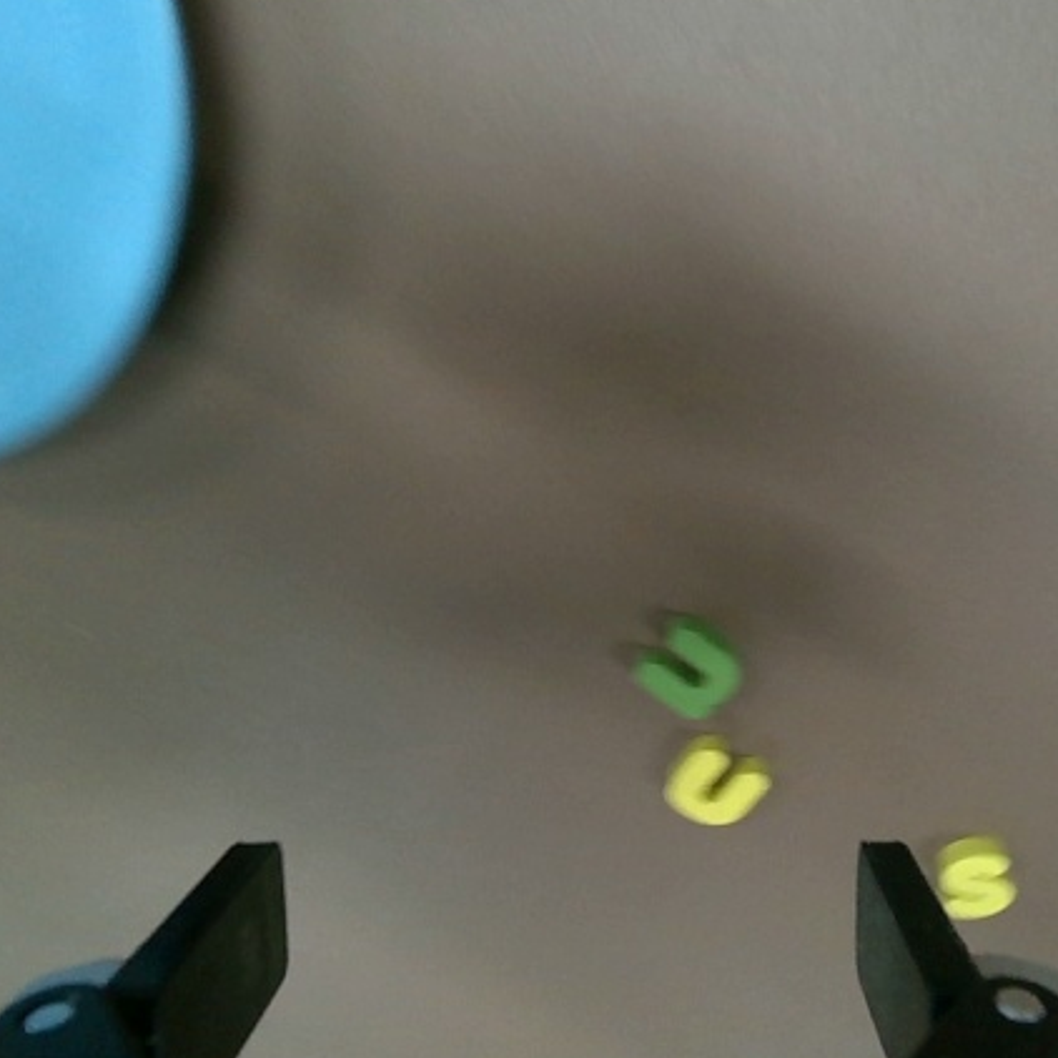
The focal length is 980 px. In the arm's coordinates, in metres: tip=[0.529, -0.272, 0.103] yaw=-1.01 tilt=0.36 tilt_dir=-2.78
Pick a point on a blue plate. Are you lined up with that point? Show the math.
Blue plate: pixel (6, 58)
Where the gripper would land: (623, 555)
Error right in the picture ≈ -0.136 m
Error up in the picture ≈ 0.126 m
Picture right, in the arm's axes = (cos(yaw), sin(yaw)) = (cos(-1.01), sin(-1.01)) = (0.532, -0.847)
Picture up, in the arm's axes = (-sin(yaw), cos(yaw)) = (0.847, 0.532)
Move = error right × picture right + error up × picture up = -0.136 × (0.532, -0.847) + 0.126 × (0.847, 0.532) = (0.034, 0.182) m
Goal = tip + move = (0.529, -0.272) + (0.034, 0.182) = (0.563, -0.090) m
Distance to move = √(0.034² + 0.182²) = 0.185 m
Lined up (within 0.02 m)? 0.185 ≥ 0.02, so no
